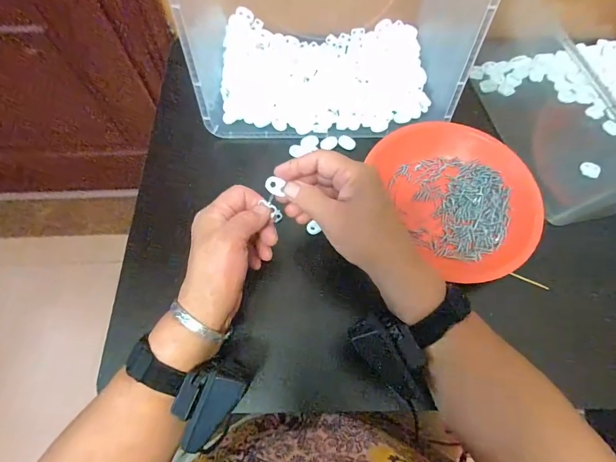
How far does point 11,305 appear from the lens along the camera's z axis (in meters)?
1.147

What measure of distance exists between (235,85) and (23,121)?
4.069 feet

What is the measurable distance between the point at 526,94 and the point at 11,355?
151.8cm

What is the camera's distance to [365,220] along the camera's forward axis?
284 millimetres

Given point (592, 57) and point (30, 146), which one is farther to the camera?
point (30, 146)

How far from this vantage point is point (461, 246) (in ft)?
1.216

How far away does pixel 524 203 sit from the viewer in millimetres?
377

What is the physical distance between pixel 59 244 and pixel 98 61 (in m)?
0.703

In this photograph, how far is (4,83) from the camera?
112.4cm

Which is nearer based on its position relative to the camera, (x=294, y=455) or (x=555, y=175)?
(x=294, y=455)

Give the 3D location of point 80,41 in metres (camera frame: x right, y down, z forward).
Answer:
(-0.799, -0.666, 1.211)

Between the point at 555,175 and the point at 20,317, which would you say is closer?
the point at 555,175

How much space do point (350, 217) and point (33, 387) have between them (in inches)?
52.41

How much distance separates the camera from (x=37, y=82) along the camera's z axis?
1.187m

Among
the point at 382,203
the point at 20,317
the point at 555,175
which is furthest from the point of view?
the point at 20,317

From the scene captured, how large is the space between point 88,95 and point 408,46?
133.6cm

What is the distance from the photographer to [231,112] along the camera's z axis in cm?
43.3

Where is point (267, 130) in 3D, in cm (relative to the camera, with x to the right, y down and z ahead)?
(-5.0, -12.6, 43.1)

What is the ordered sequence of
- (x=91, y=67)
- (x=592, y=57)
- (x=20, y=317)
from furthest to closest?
(x=91, y=67), (x=20, y=317), (x=592, y=57)

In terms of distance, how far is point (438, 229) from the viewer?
0.381 m

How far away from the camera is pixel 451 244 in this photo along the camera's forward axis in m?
0.373

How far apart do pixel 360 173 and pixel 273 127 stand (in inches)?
7.73

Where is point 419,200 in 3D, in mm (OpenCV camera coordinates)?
(130, -36, 397)
